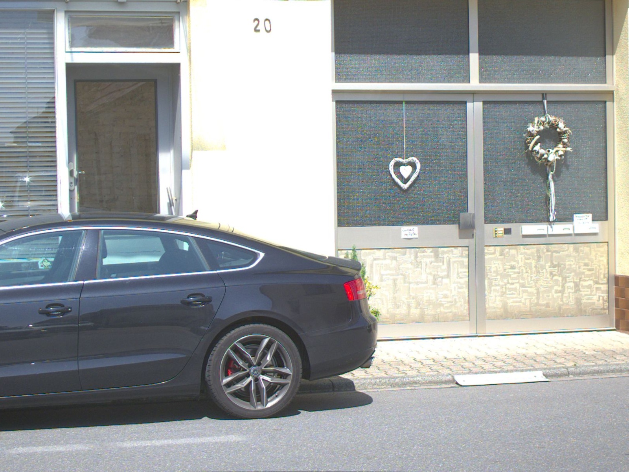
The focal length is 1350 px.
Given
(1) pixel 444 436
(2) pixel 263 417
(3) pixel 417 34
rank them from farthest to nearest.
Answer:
(3) pixel 417 34, (2) pixel 263 417, (1) pixel 444 436

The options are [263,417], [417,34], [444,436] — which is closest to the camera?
[444,436]

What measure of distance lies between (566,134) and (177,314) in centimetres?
539

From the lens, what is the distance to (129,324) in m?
8.69

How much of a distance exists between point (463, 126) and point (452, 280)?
1.44 meters

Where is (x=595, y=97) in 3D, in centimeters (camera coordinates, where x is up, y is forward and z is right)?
(132, 1299, 270)

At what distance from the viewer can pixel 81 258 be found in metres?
8.88

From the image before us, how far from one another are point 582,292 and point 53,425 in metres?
5.83

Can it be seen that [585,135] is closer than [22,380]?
No

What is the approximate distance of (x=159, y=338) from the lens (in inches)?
341

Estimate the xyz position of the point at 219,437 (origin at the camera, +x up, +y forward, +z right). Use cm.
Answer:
(-125, 838, -59)

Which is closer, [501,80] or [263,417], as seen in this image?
[263,417]

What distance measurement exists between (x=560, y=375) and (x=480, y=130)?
8.72 ft

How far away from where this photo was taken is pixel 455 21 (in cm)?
1253

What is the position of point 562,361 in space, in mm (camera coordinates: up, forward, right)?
(-1073, 11643, 2136)

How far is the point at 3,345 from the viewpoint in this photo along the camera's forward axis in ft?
27.8

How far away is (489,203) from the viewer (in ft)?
41.6

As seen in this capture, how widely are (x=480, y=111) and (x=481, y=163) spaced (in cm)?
48

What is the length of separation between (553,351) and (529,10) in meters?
3.19

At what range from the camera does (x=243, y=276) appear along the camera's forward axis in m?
9.09

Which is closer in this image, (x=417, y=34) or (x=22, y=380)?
(x=22, y=380)

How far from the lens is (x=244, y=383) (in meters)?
8.91

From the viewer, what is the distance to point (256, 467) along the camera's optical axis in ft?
24.0
